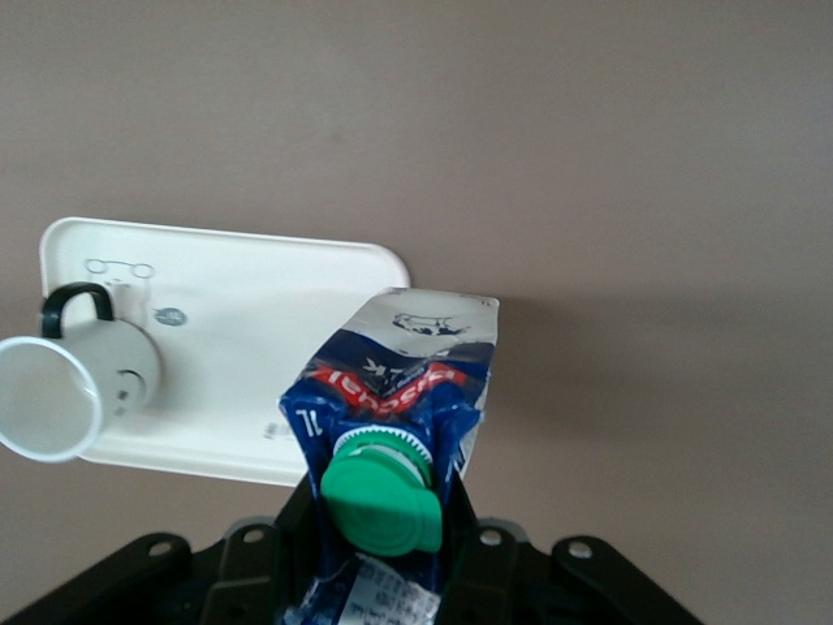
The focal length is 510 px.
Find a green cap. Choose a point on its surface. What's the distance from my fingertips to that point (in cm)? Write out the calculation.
Where the fingertips would meet: pixel (386, 497), depth ≈ 16.4 cm
Green cap: pixel (383, 504), depth ≈ 12.7 cm
Ahead = object depth − fingertip depth = 12.7 − 16.4 = -3.7 cm
Right of the fingertips ≈ 0.2 cm
Down from the fingertips ≈ -1.2 cm
Distance = √(ahead² + right² + down²) = √((-3.7)² + 0.2² + (-1.2)²) = 3.9 cm
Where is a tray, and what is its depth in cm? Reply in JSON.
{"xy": [236, 309], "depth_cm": 42.5}
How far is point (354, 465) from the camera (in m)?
0.127
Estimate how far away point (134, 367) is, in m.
0.411
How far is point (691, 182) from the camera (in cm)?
38.1
